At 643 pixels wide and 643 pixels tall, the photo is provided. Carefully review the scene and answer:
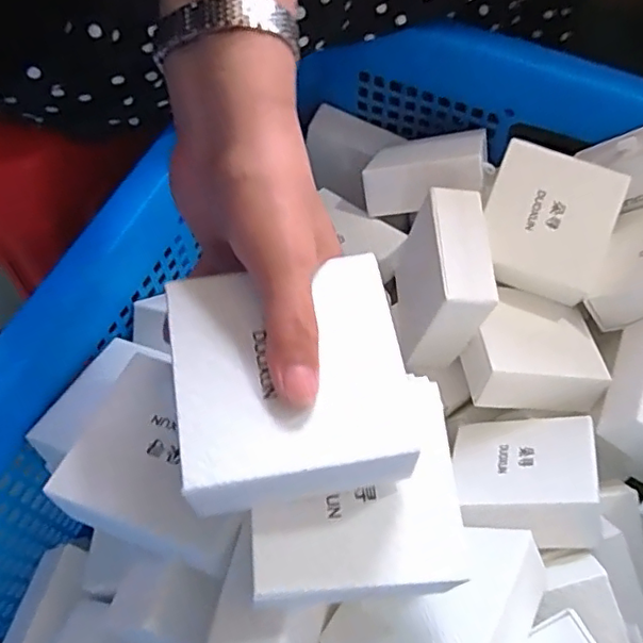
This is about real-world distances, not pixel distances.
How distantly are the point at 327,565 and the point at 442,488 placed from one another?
0.061 m

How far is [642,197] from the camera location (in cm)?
47.4

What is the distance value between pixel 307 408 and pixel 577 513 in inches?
7.79

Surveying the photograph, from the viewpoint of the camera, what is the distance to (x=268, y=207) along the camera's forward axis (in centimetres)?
23.4

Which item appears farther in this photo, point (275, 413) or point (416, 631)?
point (416, 631)

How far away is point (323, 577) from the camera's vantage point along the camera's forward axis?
0.228 m

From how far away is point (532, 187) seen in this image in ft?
1.487

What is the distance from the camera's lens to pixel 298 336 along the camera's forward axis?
225 millimetres

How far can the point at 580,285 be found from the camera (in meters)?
0.432

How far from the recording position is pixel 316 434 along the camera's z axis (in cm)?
22.0

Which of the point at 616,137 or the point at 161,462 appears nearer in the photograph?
the point at 161,462

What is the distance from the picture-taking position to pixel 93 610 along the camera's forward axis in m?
0.360

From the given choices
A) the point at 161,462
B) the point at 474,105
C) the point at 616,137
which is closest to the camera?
the point at 161,462

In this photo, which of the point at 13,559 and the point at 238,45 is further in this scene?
the point at 13,559

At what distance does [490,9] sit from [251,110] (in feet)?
1.191

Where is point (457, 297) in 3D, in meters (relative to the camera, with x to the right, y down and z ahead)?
(0.085, -0.013, 0.381)

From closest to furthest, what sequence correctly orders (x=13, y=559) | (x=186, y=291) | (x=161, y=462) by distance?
1. (x=186, y=291)
2. (x=161, y=462)
3. (x=13, y=559)

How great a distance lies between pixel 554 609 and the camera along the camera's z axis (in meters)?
0.305

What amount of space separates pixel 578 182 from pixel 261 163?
0.302m

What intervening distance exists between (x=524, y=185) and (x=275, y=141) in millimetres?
271

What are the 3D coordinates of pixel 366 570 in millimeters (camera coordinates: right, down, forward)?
(18, 101, 230)

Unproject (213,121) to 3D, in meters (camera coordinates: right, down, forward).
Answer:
(-0.041, -0.074, 0.245)

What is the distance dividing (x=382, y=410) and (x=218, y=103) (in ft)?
0.431
